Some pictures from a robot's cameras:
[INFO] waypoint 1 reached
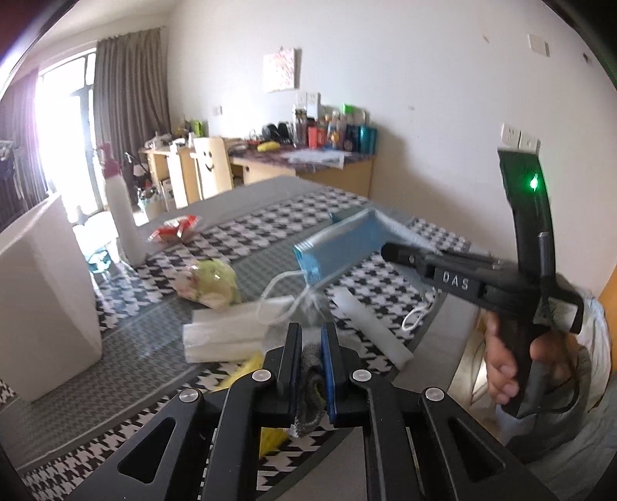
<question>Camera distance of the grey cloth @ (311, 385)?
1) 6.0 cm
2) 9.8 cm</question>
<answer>2)</answer>
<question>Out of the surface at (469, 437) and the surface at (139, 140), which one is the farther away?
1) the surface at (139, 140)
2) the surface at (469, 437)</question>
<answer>1)</answer>
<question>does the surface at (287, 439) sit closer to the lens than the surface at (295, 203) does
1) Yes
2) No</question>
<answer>1)</answer>
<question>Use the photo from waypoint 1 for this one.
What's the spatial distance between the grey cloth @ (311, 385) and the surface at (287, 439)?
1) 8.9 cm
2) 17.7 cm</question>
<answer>1)</answer>
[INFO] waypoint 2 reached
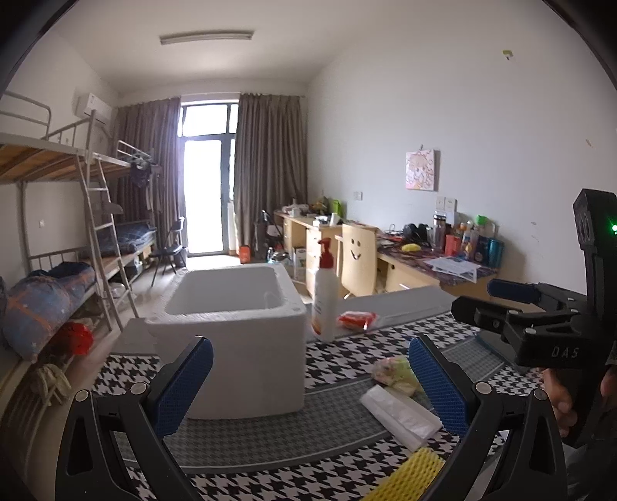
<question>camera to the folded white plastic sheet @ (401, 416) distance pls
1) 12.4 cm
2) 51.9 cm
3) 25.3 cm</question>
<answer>3)</answer>
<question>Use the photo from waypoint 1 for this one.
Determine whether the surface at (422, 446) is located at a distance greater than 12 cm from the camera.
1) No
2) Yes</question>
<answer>1)</answer>
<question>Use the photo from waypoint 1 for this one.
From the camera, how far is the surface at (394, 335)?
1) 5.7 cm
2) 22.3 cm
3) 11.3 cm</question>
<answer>2)</answer>
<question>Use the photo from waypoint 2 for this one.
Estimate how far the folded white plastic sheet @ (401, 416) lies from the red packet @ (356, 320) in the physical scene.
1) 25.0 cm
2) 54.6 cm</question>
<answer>1)</answer>
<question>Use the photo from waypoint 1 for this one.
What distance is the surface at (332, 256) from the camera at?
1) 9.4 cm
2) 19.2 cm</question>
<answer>2)</answer>
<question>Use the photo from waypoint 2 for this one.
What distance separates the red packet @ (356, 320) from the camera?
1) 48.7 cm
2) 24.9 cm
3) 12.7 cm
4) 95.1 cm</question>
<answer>1)</answer>
